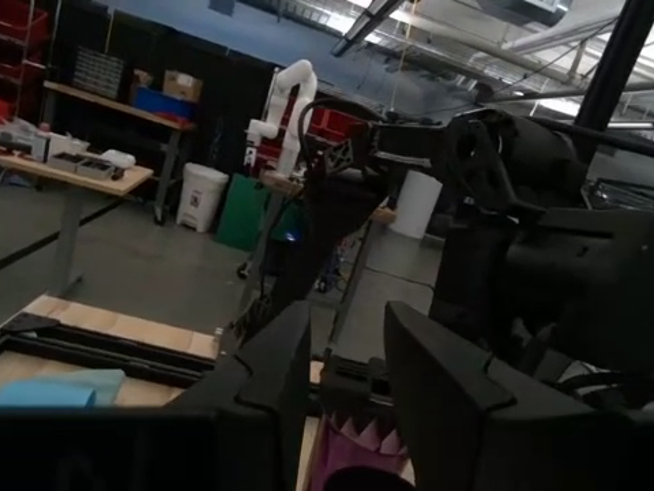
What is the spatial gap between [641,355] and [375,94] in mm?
5314

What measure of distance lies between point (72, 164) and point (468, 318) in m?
2.175

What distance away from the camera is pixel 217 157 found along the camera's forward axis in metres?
4.500

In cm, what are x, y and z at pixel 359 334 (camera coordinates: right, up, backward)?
(22.8, -64.4, -318.8)

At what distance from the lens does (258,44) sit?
15.594 ft

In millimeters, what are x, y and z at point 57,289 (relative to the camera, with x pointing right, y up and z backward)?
(-1487, -244, -2378)

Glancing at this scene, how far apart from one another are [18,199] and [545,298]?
14.213 feet

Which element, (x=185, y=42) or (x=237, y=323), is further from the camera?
(x=185, y=42)

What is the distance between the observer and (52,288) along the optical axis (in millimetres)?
2381

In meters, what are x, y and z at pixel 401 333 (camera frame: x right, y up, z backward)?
(0.015, -0.018, -0.092)

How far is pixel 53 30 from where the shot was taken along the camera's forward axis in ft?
12.872

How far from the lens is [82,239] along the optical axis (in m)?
3.266

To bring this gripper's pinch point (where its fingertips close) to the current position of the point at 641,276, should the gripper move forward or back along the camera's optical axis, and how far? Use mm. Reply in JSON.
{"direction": "forward", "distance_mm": 102}

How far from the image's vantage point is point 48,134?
2051 mm

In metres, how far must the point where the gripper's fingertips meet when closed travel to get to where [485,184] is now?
0.192

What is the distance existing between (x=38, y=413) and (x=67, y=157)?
2414mm

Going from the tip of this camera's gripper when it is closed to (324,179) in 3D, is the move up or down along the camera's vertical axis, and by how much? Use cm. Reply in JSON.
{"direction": "up", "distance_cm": 9.3}

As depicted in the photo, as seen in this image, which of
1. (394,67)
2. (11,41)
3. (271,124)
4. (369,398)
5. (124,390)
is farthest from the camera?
(394,67)

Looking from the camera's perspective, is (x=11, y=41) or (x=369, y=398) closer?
(x=369, y=398)

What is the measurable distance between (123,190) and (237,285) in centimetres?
153.8

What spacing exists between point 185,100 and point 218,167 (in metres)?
0.709

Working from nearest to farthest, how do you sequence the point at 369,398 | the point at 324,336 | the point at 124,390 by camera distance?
the point at 369,398
the point at 124,390
the point at 324,336

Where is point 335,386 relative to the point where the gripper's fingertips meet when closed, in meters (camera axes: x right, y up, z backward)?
(-0.001, -0.072, -0.179)

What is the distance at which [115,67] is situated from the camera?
4.006 metres

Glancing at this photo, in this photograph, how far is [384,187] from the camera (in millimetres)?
502

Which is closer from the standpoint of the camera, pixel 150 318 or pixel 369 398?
pixel 369 398

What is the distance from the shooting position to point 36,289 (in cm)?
239.2
